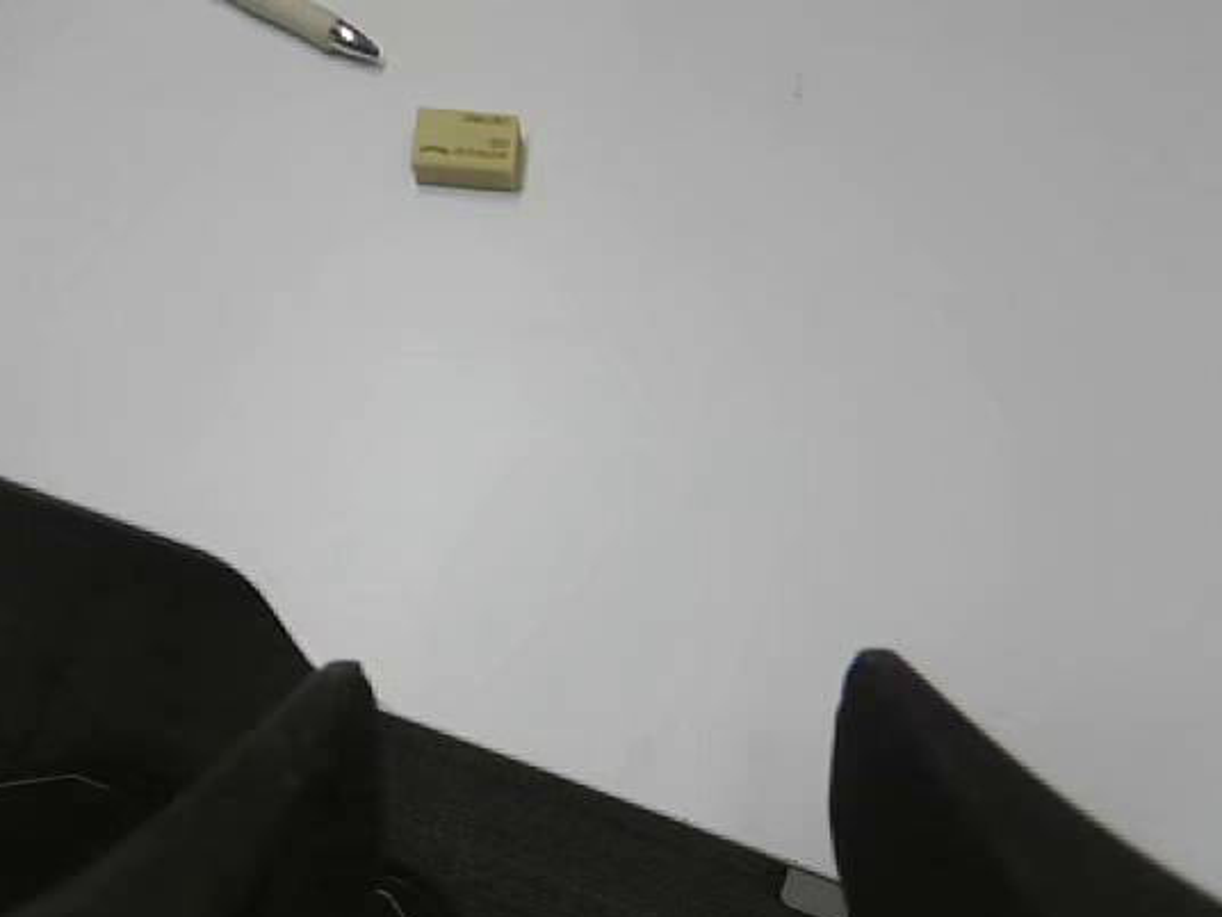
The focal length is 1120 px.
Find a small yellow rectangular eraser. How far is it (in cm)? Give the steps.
Position in the image: (470, 149)
Endpoints: (413, 145), (520, 153)
Size in pixels = √((520 − 413)² + (153 − 145)²) = 107 px
Physical size ≈ 3.3 cm
Depth = focal length × physical size ÷ size in pixels = 1120 × 3.3 ÷ 107 = 34.5 cm
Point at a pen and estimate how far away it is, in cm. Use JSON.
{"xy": [318, 33], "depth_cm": 36.7}
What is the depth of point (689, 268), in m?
0.348
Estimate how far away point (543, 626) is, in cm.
31.3
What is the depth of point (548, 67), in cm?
36.9
